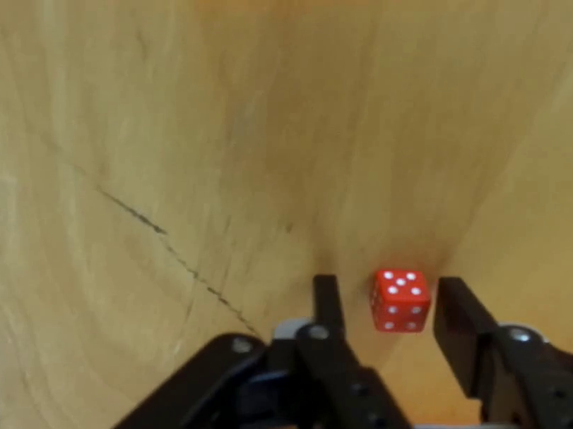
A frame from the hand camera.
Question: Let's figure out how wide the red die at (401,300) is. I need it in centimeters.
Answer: 1.9 centimeters.

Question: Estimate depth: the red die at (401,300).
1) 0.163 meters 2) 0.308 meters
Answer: 1) 0.163 meters

